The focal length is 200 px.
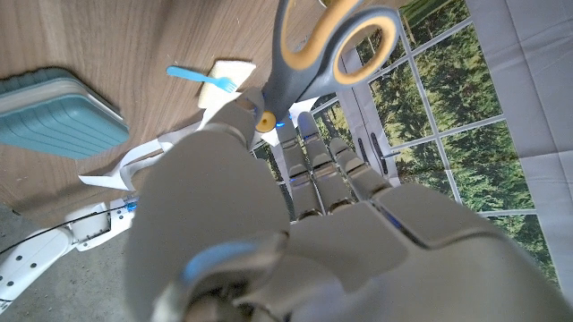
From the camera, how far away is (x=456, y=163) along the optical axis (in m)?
0.487

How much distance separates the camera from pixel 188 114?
1.400 ft

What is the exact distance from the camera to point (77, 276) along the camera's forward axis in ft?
2.361

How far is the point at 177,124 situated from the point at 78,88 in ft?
0.822

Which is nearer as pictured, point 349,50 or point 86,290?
point 349,50

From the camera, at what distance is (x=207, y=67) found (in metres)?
0.309

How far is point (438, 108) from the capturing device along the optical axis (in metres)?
0.487

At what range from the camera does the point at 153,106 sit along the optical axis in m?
0.332

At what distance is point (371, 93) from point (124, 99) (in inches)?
22.93

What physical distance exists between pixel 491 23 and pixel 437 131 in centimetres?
21.2

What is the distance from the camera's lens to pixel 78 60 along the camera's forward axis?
0.192 meters

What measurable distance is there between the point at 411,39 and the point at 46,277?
1.318 meters

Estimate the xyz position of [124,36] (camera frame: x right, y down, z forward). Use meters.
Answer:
(-0.154, -0.116, 0.194)

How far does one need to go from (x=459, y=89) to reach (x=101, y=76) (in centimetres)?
65.3

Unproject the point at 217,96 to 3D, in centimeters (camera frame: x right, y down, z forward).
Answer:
(-12.0, -11.7, 36.6)

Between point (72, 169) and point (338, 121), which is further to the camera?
point (338, 121)

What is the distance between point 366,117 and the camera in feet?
2.007

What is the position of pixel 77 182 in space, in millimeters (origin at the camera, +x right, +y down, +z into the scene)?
(-467, 35, 454)

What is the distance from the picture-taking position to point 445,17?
444 mm

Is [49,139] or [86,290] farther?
[86,290]

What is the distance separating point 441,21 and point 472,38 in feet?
0.232

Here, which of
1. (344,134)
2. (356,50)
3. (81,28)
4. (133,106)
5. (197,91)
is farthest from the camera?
(344,134)

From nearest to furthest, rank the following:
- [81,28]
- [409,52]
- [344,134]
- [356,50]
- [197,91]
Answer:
[81,28]
[197,91]
[409,52]
[356,50]
[344,134]
